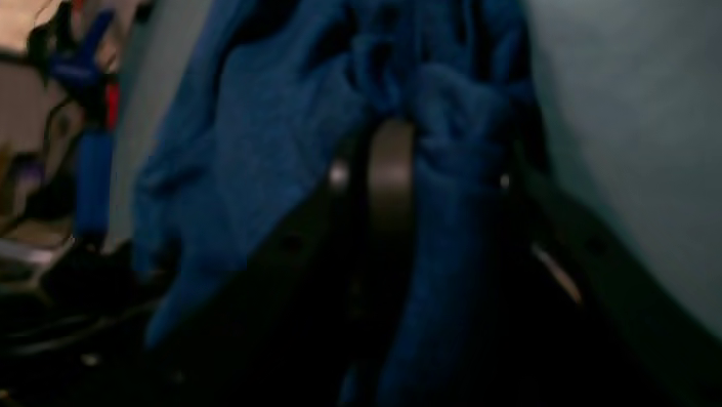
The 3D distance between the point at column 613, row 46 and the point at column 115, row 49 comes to 0.80 meters.
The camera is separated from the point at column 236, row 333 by 0.07 meters.
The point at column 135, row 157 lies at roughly 0.62 meters from the camera.
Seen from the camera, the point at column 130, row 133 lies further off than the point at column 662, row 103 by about 0.55 meters.
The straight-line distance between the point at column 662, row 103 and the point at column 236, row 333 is 0.09 meters.
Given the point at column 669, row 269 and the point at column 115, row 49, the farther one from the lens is the point at column 115, row 49.
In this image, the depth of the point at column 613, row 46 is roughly 0.12 meters.
